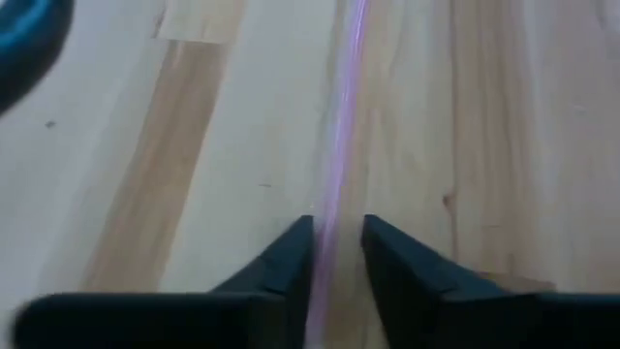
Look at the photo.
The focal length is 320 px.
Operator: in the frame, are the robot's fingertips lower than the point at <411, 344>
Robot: No.
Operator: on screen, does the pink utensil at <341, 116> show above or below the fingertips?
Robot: In the camera image, the pink utensil at <341, 116> is above the fingertips.
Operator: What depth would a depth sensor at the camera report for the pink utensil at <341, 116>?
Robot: Looks like 4.4 inches.
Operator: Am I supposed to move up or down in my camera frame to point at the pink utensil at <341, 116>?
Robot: It's up.
